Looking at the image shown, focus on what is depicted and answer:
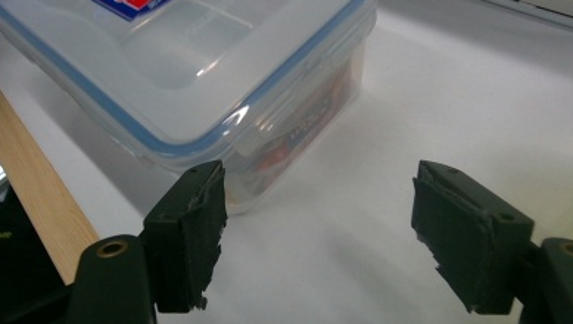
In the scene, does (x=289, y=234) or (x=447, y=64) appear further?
(x=447, y=64)

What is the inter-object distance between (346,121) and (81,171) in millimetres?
163

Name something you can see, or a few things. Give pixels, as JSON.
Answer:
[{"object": "container", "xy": [202, 69]}]

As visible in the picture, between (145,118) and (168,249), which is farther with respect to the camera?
(145,118)

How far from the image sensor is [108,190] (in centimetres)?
18.7

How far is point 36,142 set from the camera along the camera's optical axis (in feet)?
0.709

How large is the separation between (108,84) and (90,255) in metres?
0.091

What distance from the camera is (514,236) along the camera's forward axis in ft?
0.212

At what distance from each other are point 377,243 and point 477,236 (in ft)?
0.263

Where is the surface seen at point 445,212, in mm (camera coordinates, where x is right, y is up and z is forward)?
(41, -13, 80)

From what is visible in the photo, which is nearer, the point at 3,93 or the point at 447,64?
the point at 447,64

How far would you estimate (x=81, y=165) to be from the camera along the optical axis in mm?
200

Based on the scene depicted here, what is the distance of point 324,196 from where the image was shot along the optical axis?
16.2 centimetres

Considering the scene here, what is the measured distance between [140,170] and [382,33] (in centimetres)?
17.7

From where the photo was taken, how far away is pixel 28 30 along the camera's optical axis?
0.160 m

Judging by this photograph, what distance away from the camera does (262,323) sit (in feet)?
0.453

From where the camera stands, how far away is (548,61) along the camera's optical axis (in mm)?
180

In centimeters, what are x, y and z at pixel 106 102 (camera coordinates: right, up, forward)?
(-7.1, 2.4, 12.7)
